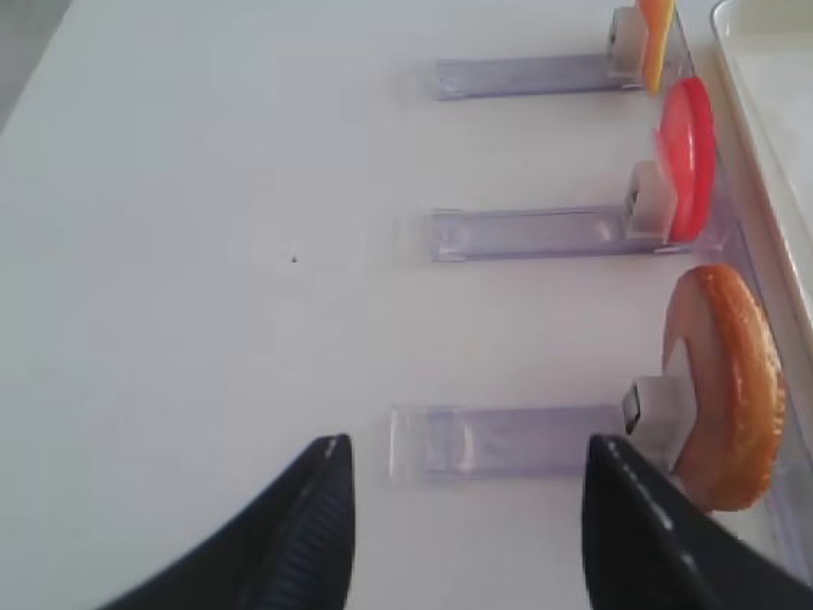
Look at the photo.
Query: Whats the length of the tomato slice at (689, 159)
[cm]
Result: 8.1
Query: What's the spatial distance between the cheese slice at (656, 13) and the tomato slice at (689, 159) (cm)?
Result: 12.2
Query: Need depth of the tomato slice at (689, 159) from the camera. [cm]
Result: 33.8
